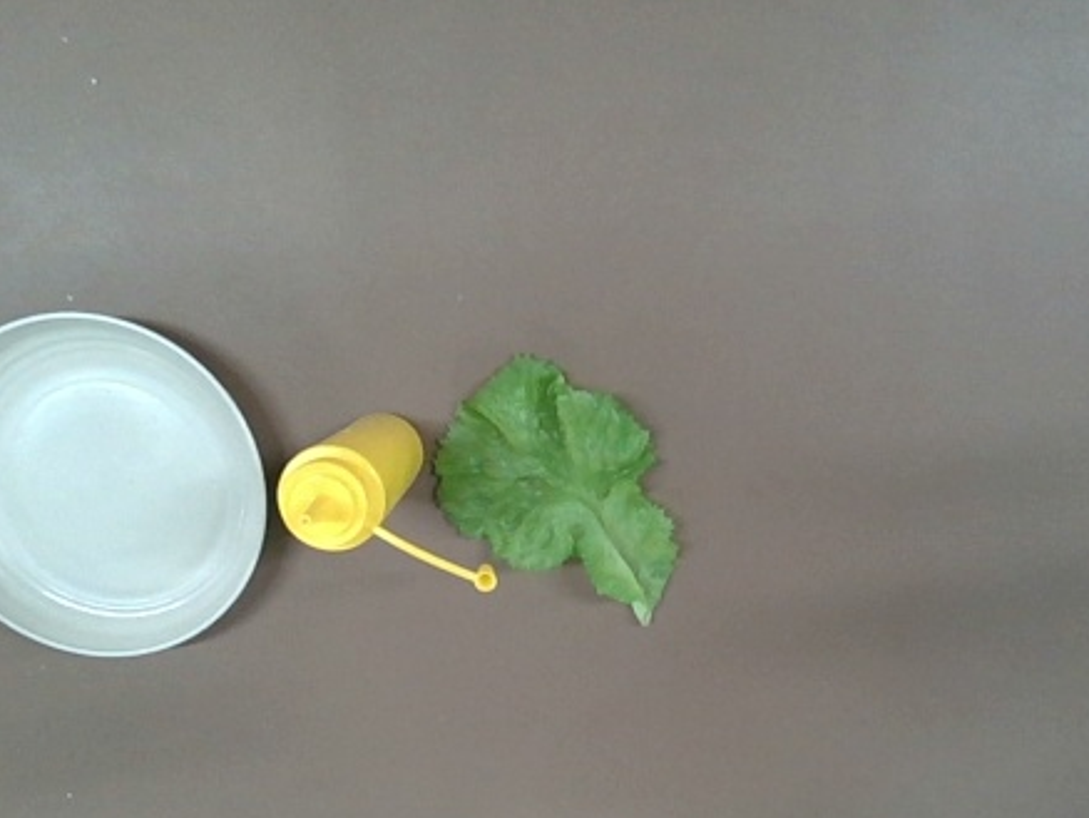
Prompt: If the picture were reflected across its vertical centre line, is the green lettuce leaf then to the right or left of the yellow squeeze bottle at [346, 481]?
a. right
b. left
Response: b

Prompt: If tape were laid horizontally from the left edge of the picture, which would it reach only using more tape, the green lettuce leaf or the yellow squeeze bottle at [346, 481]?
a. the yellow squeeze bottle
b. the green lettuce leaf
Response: b

